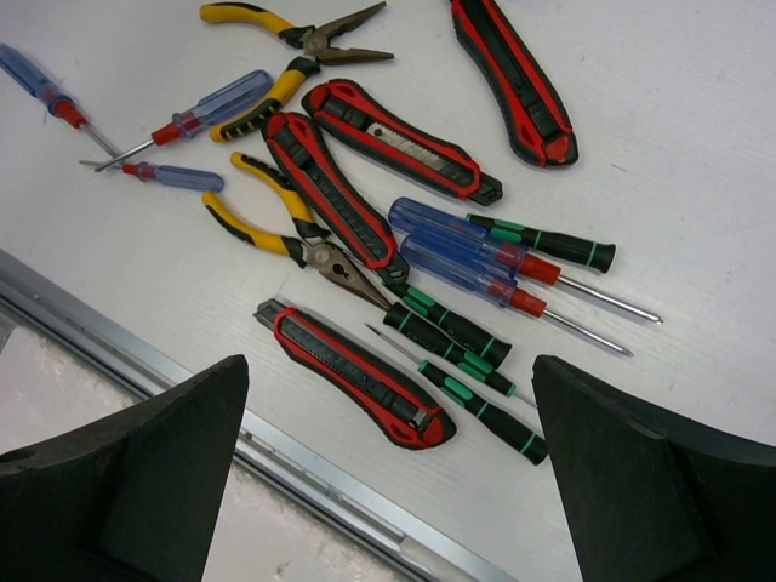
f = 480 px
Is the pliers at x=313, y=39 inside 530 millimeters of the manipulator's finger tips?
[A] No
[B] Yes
[B] Yes
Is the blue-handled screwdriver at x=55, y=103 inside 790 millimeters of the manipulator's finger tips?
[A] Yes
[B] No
[A] Yes
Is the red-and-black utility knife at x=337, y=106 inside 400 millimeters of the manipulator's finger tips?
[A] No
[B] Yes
[B] Yes
